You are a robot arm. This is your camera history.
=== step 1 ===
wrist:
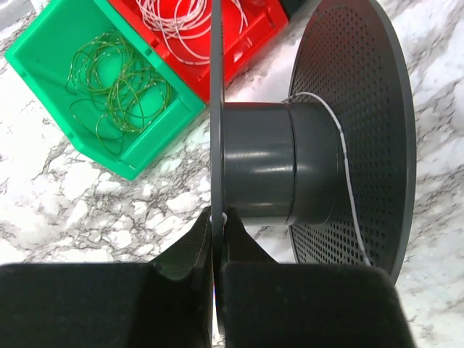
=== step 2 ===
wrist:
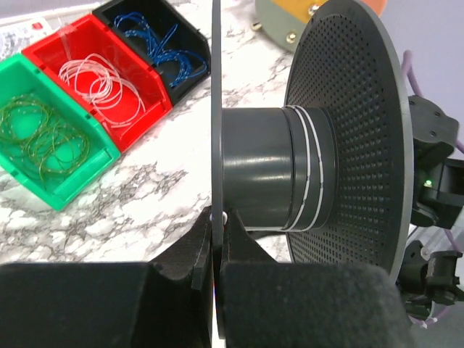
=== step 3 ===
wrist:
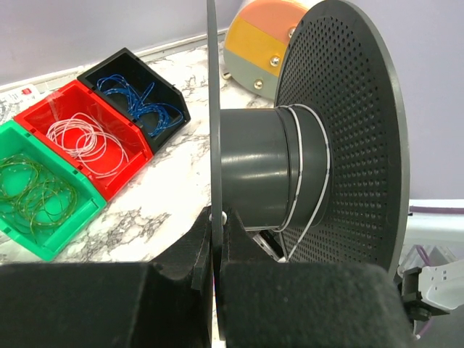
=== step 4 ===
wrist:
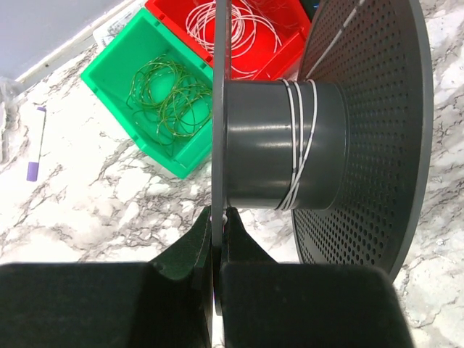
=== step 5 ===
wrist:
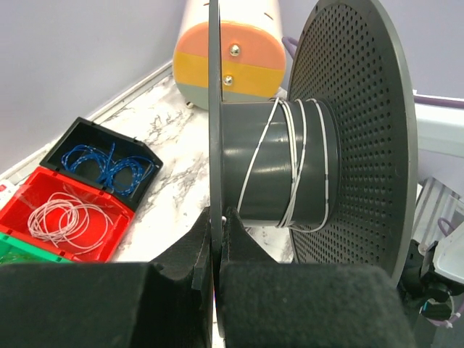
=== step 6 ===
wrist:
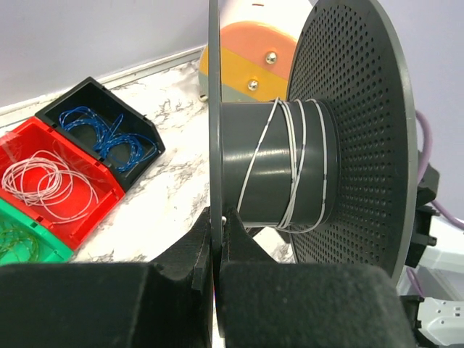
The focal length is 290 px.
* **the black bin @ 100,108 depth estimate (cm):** 54
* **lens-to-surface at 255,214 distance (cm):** 16
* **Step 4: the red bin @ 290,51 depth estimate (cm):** 34
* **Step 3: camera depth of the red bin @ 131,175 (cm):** 51
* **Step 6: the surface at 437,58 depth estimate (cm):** 56
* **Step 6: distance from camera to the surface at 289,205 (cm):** 16
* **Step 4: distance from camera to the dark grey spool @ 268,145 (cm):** 14
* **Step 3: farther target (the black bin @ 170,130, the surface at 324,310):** black bin @ 170,130
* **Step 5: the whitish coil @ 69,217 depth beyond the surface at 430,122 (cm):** 22
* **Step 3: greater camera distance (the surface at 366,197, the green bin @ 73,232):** green bin @ 73,232
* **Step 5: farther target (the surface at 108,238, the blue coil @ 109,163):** blue coil @ 109,163
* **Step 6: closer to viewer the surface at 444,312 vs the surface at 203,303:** surface at 203,303
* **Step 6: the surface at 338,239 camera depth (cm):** 15
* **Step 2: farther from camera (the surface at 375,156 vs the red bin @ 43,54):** red bin @ 43,54
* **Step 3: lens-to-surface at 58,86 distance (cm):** 55
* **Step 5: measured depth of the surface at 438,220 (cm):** 70
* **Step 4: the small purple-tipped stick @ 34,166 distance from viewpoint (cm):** 45
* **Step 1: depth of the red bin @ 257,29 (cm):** 28
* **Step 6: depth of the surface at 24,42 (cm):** 43
